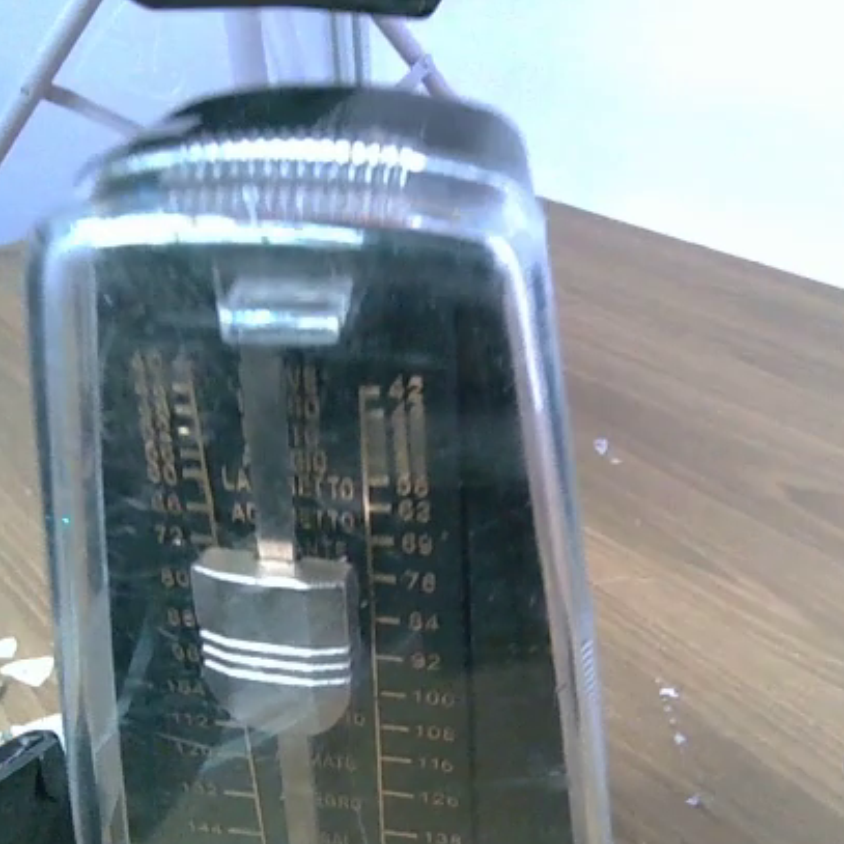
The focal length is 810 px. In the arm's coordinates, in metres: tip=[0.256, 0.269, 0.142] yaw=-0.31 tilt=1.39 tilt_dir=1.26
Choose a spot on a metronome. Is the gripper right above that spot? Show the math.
Metronome: pixel (316, 619)
Going straight down, the gripper lands at: (467, 775)
Gap right in the picture: about -0.014 m
Gap up in the picture: about -0.006 m, ignoring height (the point only appears above the landing spot because of the viewpoint)
Picture right, in the arm's axes = (cos(yaw), sin(yaw)) = (cos(-0.31), sin(-0.31)) = (0.952, -0.305)
Picture up, in the arm's axes = (-sin(yaw), cos(yaw)) = (0.305, 0.952)
Move = gap right * picture right + gap up * picture up = -0.014 * (0.952, -0.305) + (-0.006) * (0.305, 0.952) = (-0.015, -0.001) m
Goal = tip + move = (0.256, 0.269) + (-0.015, -0.001) = (0.241, 0.268) m
Distance to move = sqrt((-0.015)^2 + (-0.001)^2) = 0.015 m
Lined up (within 0.02 m)? 0.015 < 0.02, so yes
